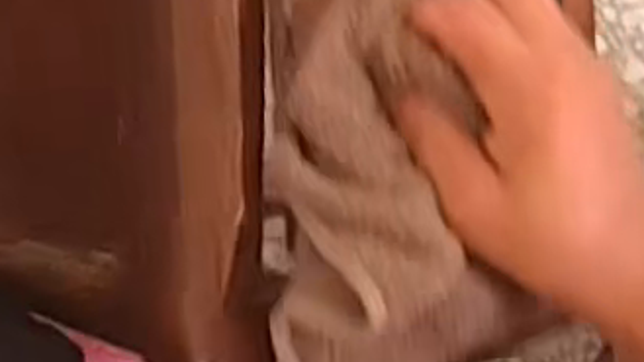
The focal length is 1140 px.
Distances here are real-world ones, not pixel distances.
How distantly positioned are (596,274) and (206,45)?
0.15 meters

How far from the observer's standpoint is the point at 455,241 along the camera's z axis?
0.37m

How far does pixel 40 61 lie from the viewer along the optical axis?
1.961 ft

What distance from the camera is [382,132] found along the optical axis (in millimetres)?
375

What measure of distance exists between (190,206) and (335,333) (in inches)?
2.48

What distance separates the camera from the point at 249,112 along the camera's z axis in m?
0.38

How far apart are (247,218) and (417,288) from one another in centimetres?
6.4

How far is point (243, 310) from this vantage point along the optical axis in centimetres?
38.4

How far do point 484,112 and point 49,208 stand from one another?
295mm

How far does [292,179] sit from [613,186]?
0.11 m

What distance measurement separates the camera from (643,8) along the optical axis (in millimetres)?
861

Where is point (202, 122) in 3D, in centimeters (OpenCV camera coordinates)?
(-3.9, -1.9, 37.7)

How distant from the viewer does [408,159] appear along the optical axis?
0.38 metres

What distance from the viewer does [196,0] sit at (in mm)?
373

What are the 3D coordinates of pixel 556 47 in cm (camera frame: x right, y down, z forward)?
(7.7, -4.4, 37.1)

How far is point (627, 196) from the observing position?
37.8 cm

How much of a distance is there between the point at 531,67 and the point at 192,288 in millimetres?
132

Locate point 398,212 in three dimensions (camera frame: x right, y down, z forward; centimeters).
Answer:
(2.4, 1.0, 36.1)
